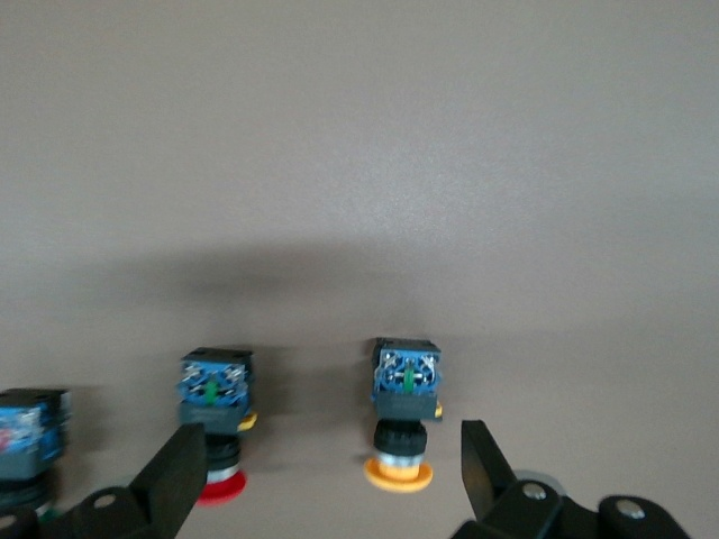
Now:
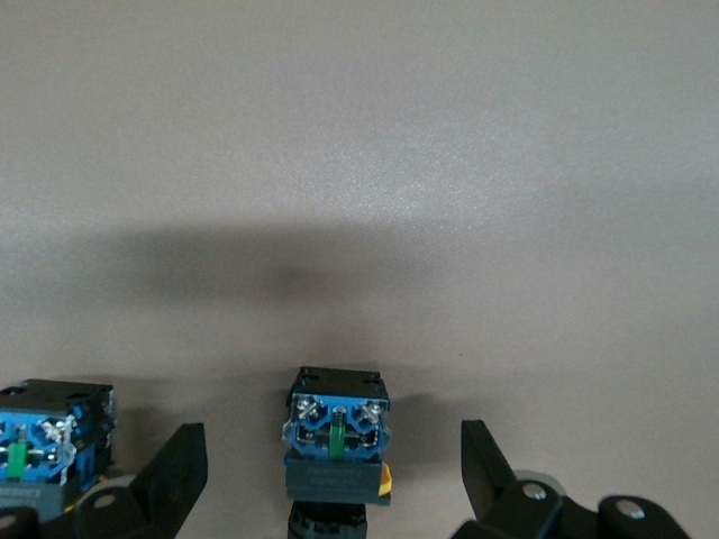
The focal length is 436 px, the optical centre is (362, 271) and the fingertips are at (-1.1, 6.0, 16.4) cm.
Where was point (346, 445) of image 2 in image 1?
[414, 382]
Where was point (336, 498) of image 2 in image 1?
[408, 416]
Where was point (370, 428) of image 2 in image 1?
[428, 372]
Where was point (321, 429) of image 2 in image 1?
[398, 372]
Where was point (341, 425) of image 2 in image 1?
[411, 369]
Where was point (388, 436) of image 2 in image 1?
[440, 377]
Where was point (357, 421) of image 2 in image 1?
[421, 367]
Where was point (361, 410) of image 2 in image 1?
[423, 360]
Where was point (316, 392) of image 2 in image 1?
[395, 348]
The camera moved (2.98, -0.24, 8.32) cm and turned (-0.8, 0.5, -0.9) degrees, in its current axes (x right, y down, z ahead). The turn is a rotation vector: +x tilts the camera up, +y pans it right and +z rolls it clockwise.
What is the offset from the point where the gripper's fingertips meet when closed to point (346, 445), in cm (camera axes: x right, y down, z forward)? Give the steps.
Same point in image 1: (414, 382)
Lens distortion: small
Corrected for the turn = (414, 382) rotated by (0.8, -0.5, 0.9) degrees = (408, 376)
Disparity in y = 376 − 445 = -69 px
Pixels from centre = 376 − 271 = 105 px
Depth = (focal length × move down − pixels from centre × move ahead) / disparity = (436 × (-0.24) − 105 × 8.32) / (-69) = (-104.64 − 873.6) / (-69) = -978.24 / (-69) = 14.2 cm
Right of the camera = (x − centre x) × depth / focal length = (346 − 362) × 14.2 / 436 = -0.5 cm
Down from the camera = (y − centre y) × depth / focal length = (445 − 271) × 14.2 / 436 = 5.7 cm
From the fingertips = (right, down, depth) − fingertips = (-0.5, 5.7, 14.2) − (-1.1, 6.0, 16.4) = (0.6, -0.3, -2.2) cm
Between the fingers? yes
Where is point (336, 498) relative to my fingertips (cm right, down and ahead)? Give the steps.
Same point in image 1: (408, 416)
Lens distortion: small
Corrected for the turn = (408, 416) rotated by (0.8, -0.5, 0.9) degrees = (402, 410)
Disparity in y = 410 − 498 = -88 px
Pixels from centre = 410 − 271 = 139 px
Depth = (focal length × move down − pixels from centre × move ahead) / disparity = (436 × (-0.24) − 139 × 8.32) / (-88) = (-104.64 − 1156.48) / (-88) = -1261.12 / (-88) = 14.3 cm
Right of the camera = (x − centre x) × depth / focal length = (336 − 362) × 14.3 / 436 = -0.9 cm
Down from the camera = (y − centre y) × depth / focal length = (498 − 271) × 14.3 / 436 = 7.4 cm
From the fingertips = (right, down, depth) − fingertips = (-0.9, 7.4, 14.3) − (-1.1, 6.0, 16.4) = (0.2, 1.4, -2.1) cm
Between the fingers? maybe
